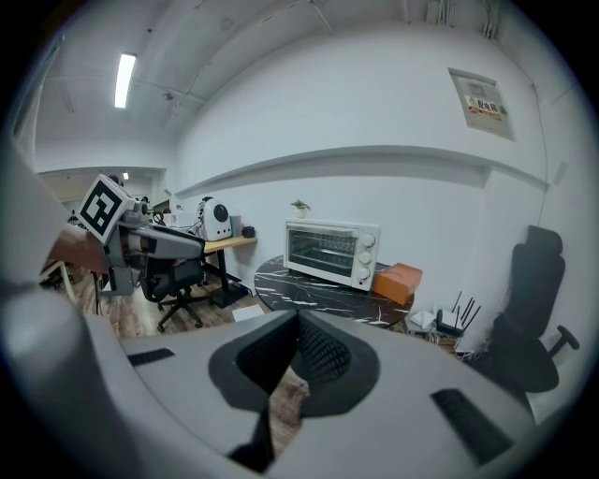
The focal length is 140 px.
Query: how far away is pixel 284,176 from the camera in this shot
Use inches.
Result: approx. 49.9 inches
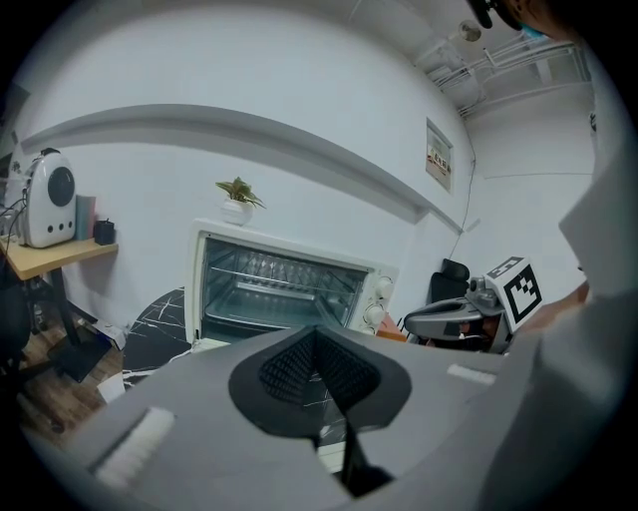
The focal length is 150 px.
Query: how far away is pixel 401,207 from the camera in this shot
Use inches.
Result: approx. 39.8 inches
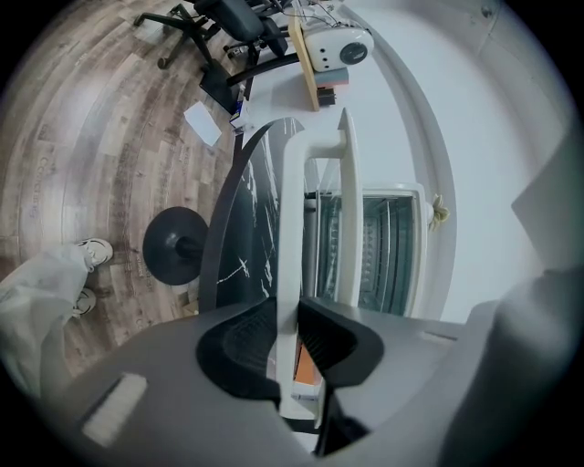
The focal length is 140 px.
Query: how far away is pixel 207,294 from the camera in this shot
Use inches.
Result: approx. 2.7 inches
